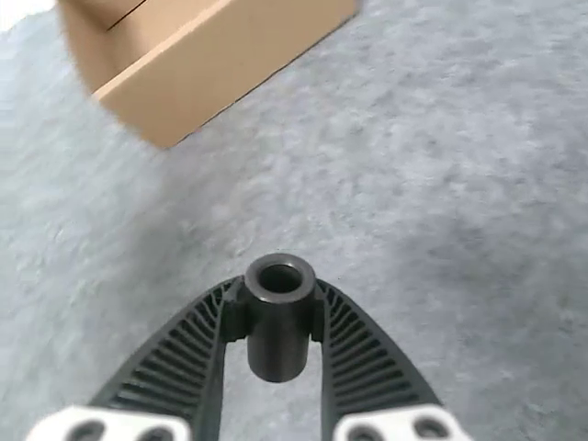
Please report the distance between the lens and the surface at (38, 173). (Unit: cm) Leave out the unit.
35.5
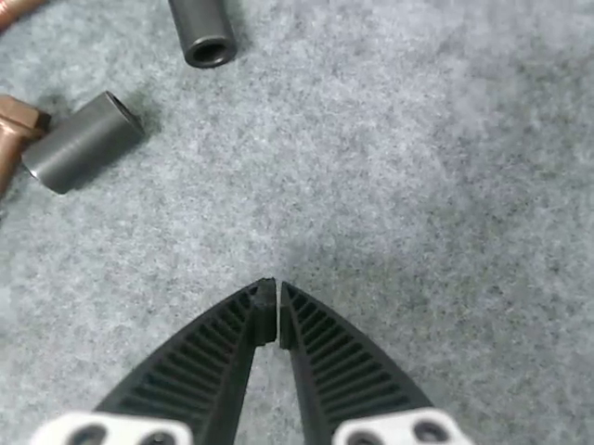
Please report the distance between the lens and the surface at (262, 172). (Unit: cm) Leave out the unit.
14.3
